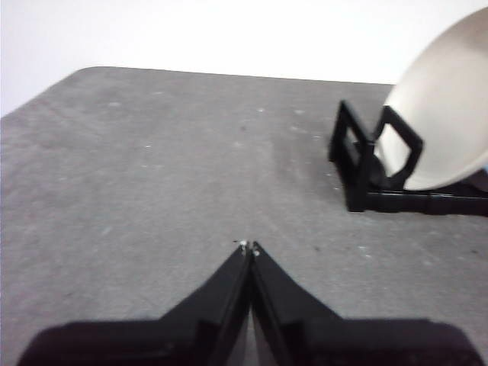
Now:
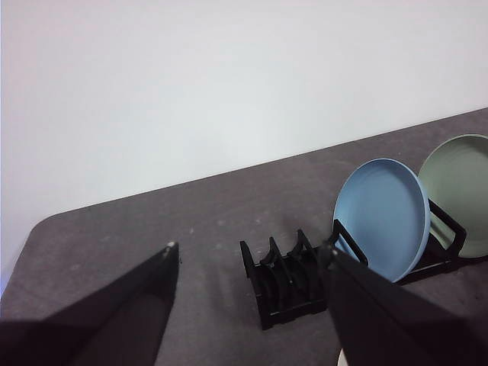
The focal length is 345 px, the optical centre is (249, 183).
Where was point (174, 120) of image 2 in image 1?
out of view
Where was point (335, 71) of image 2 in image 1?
out of view
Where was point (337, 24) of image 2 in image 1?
out of view
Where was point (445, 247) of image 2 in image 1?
out of view
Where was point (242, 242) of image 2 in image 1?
[342, 102]
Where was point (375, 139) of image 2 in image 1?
out of view
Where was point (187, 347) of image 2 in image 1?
[238, 199]
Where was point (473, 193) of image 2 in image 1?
out of view
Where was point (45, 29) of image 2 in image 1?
out of view
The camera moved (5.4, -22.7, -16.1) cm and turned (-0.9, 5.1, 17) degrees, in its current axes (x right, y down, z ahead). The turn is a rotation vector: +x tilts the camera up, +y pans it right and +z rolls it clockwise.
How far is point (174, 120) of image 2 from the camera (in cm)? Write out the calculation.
In image 1: out of view, so can't triangulate
Depth ~ 82.8 cm
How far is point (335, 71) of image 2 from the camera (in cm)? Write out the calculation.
In image 1: out of view, so can't triangulate
Depth ~ 85.6 cm
